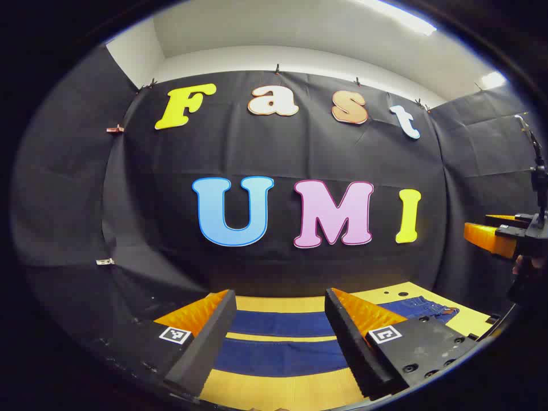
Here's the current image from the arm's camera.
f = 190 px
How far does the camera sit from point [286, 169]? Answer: About 0.779m
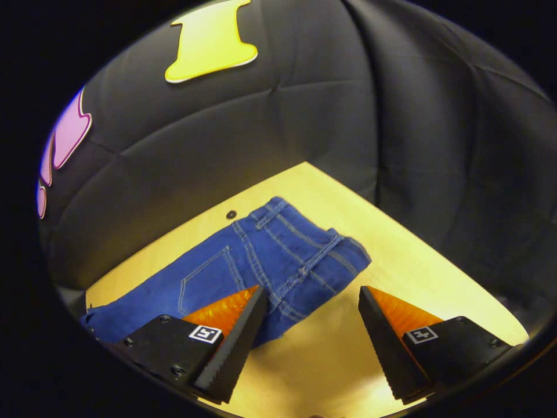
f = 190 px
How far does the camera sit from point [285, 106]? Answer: About 0.299m
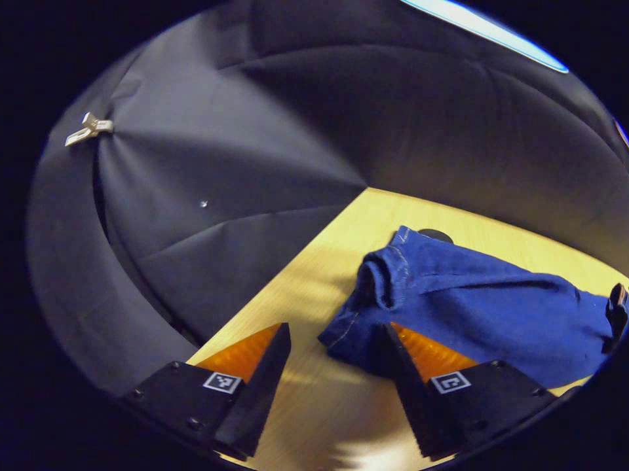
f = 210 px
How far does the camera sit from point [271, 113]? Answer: About 0.310m
